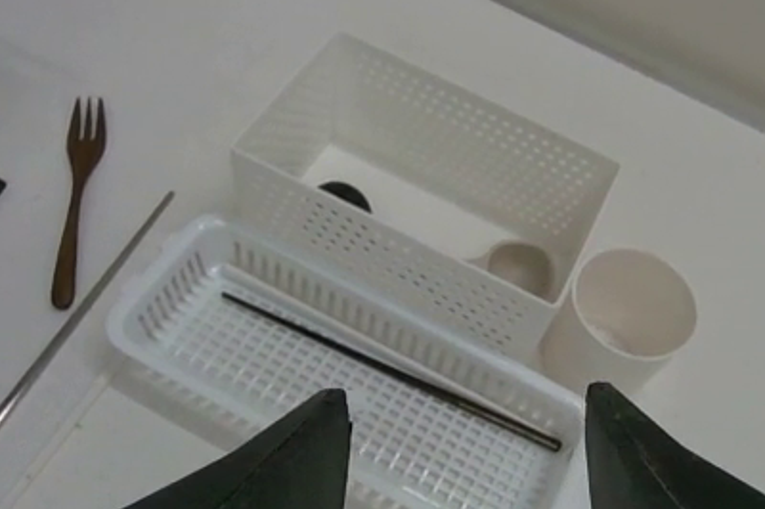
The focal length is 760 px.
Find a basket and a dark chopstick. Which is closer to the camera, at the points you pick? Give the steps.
Basket: pixel (458, 175), depth ≈ 53.1 cm
Dark chopstick: pixel (410, 379), depth ≈ 46.1 cm
Comparison: 46.1 < 53.1
Answer: dark chopstick
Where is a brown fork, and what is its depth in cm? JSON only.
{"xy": [88, 134], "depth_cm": 50.9}
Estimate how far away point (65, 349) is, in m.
0.435
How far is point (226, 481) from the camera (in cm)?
9.7
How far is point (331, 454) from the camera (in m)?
0.132
